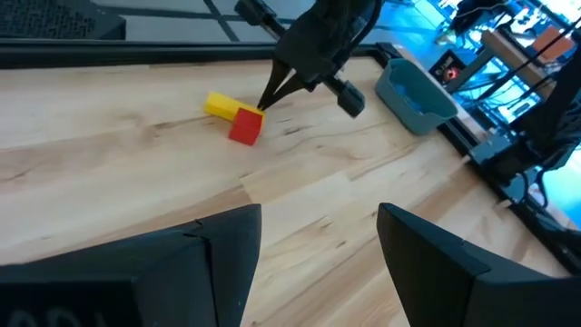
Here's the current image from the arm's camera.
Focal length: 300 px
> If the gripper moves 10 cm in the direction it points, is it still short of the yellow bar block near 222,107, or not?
yes
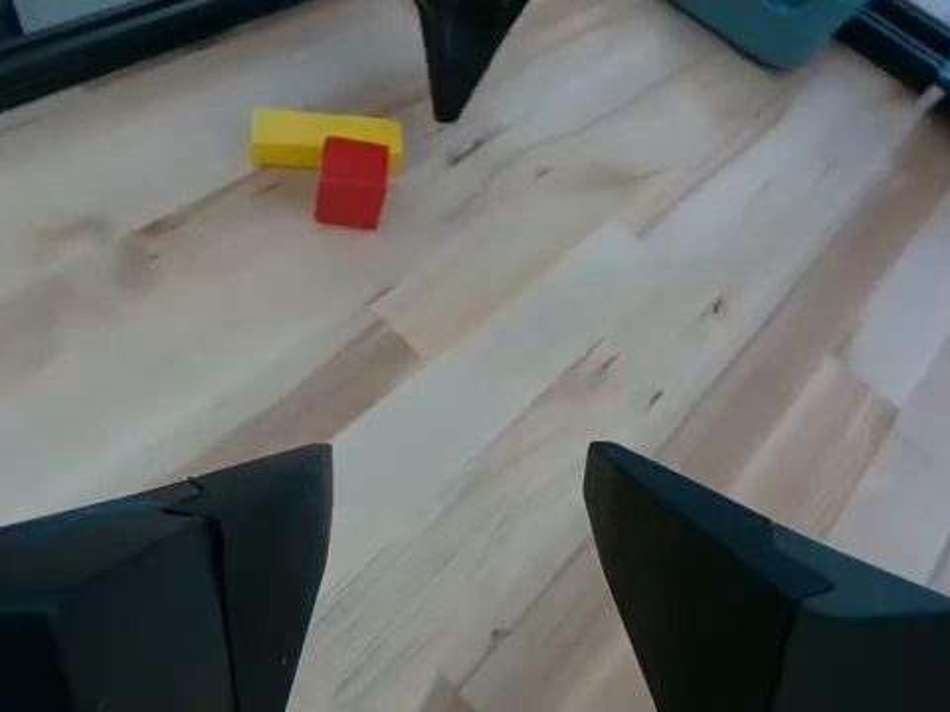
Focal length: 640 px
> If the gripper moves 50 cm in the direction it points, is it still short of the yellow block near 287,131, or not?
no
